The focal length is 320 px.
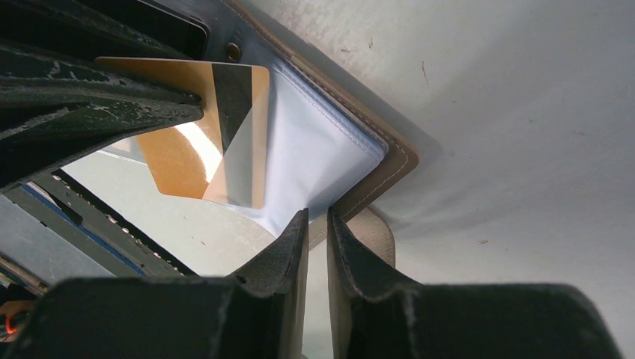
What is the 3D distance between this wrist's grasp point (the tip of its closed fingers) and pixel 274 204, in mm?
25

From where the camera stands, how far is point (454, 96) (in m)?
0.10

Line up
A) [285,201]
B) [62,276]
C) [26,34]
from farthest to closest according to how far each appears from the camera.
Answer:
[62,276], [285,201], [26,34]

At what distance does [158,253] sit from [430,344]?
0.974ft

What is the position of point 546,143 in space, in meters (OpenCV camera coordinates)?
(0.072, -0.012, 0.101)

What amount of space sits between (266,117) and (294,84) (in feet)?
0.06

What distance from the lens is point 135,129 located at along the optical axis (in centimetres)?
11.3

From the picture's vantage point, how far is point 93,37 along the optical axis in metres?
0.09

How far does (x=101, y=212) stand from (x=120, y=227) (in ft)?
0.06

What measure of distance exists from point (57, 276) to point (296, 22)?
563 mm

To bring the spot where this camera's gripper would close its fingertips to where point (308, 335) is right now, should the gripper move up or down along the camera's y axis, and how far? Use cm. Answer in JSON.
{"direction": "down", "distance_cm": 11.3}

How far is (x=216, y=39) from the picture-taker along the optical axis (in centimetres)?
11.8

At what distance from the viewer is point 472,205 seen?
0.414ft

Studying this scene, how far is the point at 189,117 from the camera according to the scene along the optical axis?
0.12 m

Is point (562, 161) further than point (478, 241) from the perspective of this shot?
No

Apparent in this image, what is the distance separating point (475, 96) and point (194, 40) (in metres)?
0.10

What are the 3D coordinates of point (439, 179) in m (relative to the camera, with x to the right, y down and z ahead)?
(0.046, 0.000, 0.125)

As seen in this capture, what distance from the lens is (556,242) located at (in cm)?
12.2

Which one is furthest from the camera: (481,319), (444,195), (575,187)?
(444,195)

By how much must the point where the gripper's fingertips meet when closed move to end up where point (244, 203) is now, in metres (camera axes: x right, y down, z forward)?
(-0.038, -0.004, 0.018)

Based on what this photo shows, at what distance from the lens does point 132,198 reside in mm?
234

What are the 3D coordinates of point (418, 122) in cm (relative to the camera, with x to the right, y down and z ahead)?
(3.5, -2.0, 11.3)

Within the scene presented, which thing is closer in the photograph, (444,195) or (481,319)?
(481,319)

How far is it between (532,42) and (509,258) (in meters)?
0.09

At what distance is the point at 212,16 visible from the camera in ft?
0.38

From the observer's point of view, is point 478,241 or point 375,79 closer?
point 375,79

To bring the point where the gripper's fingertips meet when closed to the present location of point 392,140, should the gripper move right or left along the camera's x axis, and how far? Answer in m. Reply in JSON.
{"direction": "right", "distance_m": 0.028}
